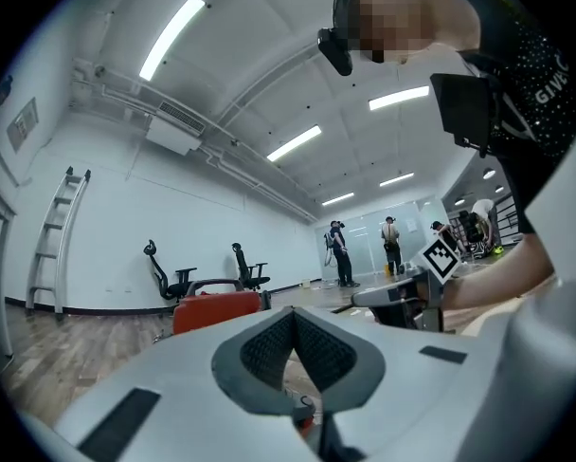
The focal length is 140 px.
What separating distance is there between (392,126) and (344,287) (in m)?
4.623

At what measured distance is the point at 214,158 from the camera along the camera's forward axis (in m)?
2.831

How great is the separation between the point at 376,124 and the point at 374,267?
4936 millimetres

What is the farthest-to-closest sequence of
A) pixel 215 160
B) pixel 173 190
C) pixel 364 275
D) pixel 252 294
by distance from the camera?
pixel 364 275 > pixel 215 160 > pixel 173 190 > pixel 252 294

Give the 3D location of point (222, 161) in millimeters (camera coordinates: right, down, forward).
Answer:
(-1427, -1500, 2795)

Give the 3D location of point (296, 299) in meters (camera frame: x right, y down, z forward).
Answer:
(0.152, 1.336, 2.627)

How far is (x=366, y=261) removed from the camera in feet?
17.269

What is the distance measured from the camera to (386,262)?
4810 millimetres

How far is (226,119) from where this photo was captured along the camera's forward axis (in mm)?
2521

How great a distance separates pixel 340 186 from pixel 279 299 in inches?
202.76

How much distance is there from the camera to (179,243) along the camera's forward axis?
223.9cm

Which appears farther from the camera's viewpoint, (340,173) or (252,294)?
(340,173)

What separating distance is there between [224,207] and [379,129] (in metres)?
4.712

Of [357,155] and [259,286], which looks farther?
[357,155]

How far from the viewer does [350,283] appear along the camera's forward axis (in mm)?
3019

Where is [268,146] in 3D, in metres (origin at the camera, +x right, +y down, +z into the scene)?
(-0.542, -2.317, 3.605)

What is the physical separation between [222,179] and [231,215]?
99.2 cm

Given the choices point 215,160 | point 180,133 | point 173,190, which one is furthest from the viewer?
point 215,160

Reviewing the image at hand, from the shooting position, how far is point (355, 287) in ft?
9.021

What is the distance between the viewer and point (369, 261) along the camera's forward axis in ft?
17.047

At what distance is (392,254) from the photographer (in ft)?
12.082

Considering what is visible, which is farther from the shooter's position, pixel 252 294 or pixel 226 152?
pixel 226 152

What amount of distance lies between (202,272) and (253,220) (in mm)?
1999
